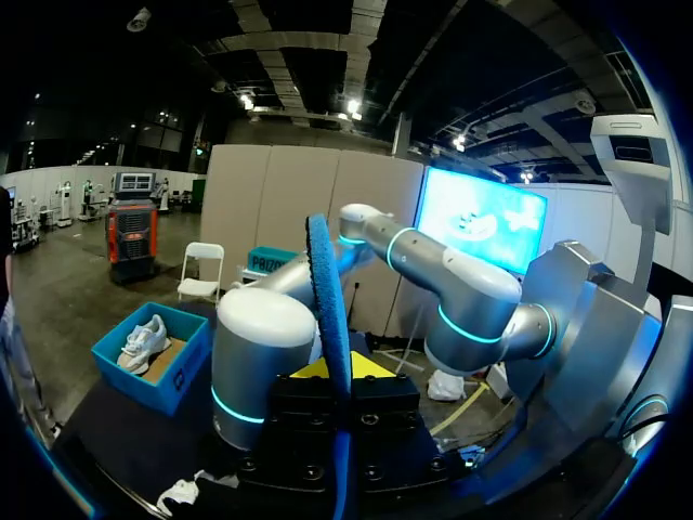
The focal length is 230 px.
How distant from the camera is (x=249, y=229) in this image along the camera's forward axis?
232.2 cm

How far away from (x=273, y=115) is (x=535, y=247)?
7421mm

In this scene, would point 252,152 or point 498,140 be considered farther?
point 498,140

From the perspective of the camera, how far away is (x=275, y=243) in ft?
7.634

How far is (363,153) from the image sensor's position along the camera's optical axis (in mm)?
1990

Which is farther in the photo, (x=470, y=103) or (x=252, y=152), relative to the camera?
(x=470, y=103)

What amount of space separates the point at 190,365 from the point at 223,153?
245.8cm

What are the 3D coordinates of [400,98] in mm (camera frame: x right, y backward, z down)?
(1299, -4205, -3921)

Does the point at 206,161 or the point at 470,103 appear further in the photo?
the point at 206,161

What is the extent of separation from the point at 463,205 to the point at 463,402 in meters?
1.714

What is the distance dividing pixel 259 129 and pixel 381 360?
24.299 ft

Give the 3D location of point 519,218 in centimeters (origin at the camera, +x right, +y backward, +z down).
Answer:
(135.2, -136.9, -36.5)

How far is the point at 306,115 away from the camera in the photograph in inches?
212.27

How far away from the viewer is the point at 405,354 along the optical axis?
2.211 m

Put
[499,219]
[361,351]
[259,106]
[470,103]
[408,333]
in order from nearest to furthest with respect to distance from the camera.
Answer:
[361,351]
[499,219]
[408,333]
[470,103]
[259,106]

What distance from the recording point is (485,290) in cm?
27.4

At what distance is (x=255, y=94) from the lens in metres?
4.616

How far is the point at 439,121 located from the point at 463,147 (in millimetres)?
1187

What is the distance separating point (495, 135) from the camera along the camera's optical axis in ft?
12.771

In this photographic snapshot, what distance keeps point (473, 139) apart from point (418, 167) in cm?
448.5

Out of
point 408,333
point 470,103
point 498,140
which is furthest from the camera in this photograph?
point 498,140

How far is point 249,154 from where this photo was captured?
2.154 meters

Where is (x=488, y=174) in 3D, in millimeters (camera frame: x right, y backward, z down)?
(4248, -5392, -2664)
